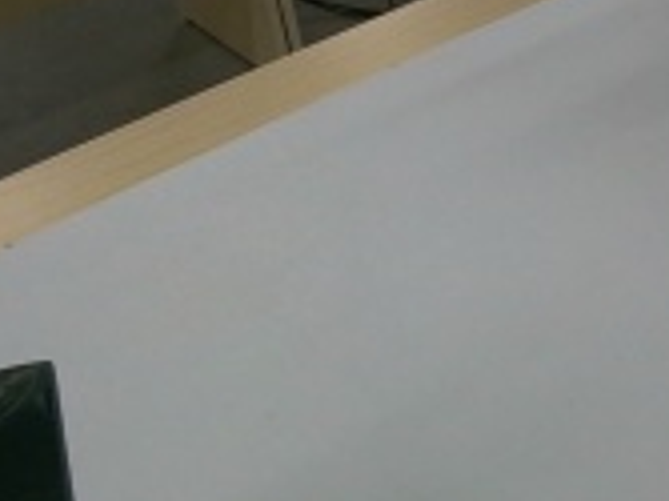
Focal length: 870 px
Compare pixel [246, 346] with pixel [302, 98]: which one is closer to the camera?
pixel [246, 346]

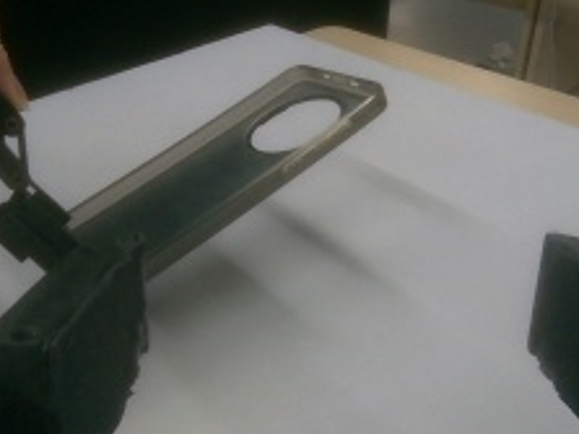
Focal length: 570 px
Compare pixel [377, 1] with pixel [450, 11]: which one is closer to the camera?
pixel [377, 1]

